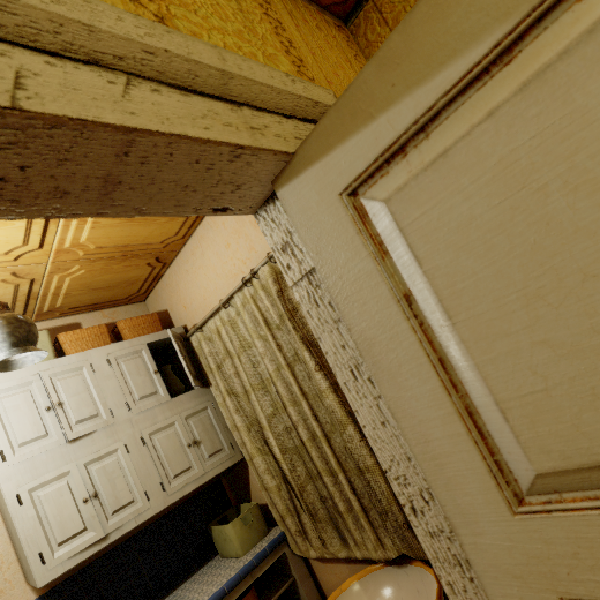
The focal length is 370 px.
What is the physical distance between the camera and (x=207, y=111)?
2.28 ft

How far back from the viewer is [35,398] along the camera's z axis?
2.16 m

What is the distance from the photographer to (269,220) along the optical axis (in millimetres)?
955

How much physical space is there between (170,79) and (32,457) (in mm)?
2206

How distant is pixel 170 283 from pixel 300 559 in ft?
7.38

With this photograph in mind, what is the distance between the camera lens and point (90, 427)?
2223 mm

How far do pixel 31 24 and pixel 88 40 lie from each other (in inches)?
2.6

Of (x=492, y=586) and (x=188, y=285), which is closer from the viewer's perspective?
(x=492, y=586)

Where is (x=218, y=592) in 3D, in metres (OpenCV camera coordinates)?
(-0.47, 1.69, 2.05)

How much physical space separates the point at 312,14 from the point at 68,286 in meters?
2.17

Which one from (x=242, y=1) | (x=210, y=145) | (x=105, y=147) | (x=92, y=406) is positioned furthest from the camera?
(x=92, y=406)

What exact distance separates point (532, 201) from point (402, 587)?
84.2 inches

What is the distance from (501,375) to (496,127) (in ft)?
1.29

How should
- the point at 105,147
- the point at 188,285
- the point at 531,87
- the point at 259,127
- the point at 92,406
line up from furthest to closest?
the point at 188,285, the point at 92,406, the point at 259,127, the point at 105,147, the point at 531,87

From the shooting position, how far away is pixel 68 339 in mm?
2508

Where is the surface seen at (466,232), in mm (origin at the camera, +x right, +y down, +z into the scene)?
(277, -110, 607)

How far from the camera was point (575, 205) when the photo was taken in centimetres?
50

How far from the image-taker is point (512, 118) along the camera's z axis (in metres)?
0.54

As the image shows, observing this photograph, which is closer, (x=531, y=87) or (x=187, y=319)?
(x=531, y=87)

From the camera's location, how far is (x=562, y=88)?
50cm

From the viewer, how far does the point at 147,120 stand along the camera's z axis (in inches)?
23.3

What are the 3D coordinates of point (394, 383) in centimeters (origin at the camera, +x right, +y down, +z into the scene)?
(20, 18, 75)
